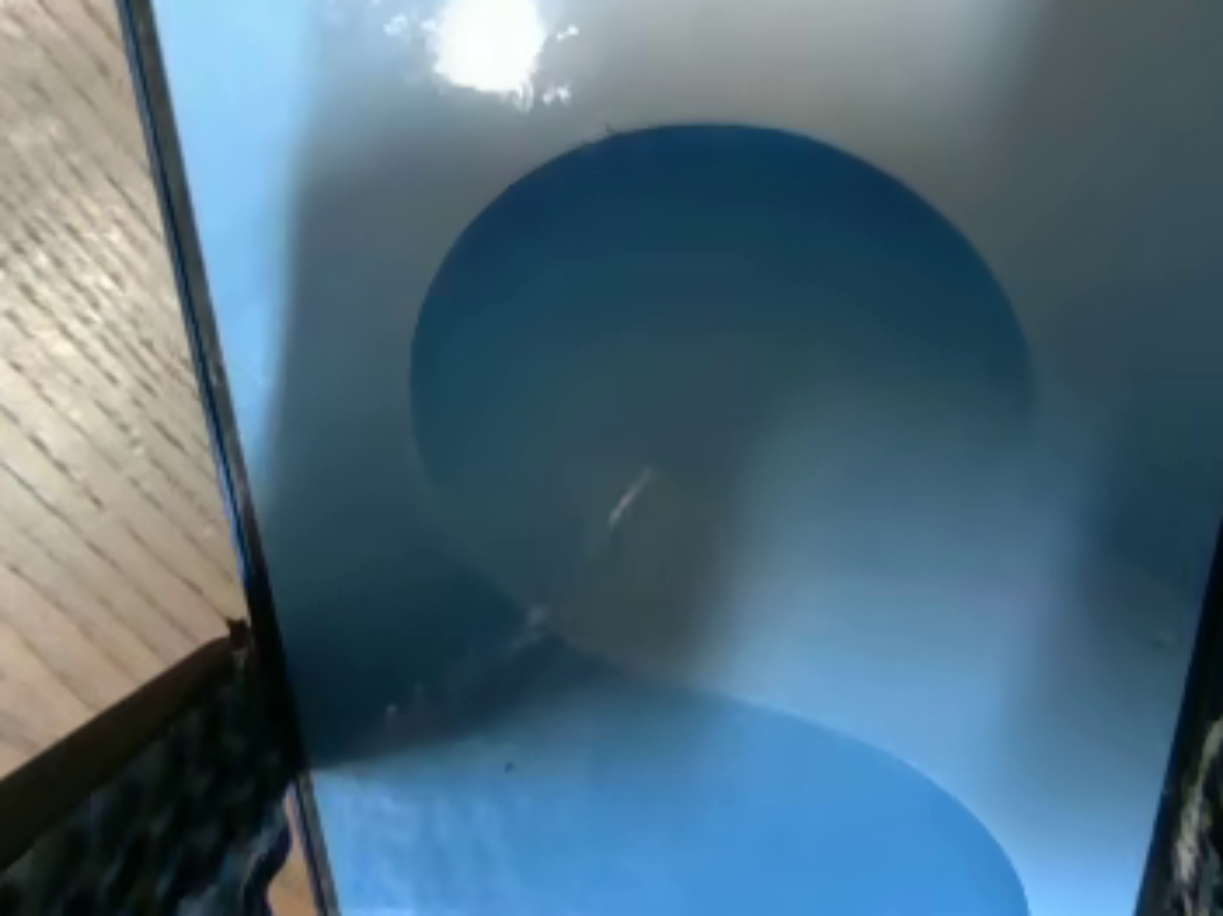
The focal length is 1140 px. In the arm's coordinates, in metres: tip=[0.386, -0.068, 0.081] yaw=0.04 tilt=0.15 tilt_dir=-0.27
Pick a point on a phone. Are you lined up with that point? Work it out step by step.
Phone: pixel (750, 29)
Where the gripper would land: (728, 711)
Error right in the picture ≈ 0.001 m
Error up in the picture ≈ 0.057 m
Picture right, in the arm's axes = (cos(yaw), sin(yaw)) = (cos(0.04), sin(0.04)) = (0.999, 0.040)
Picture up, in the arm's axes = (-sin(yaw), cos(yaw)) = (-0.040, 0.999)
Move = error right * picture right + error up * picture up = 0.001 * (0.999, 0.040) + 0.057 * (-0.040, 0.999) = (-0.001, 0.057) m
New position = tip + move = (0.386, -0.068) + (-0.001, 0.057) = (0.385, -0.011) m
Length of the move = sqrt((-0.001)^2 + 0.057^2) = 0.057 m
Lined up (within 0.02 m)? 0.057 >= 0.02, so no
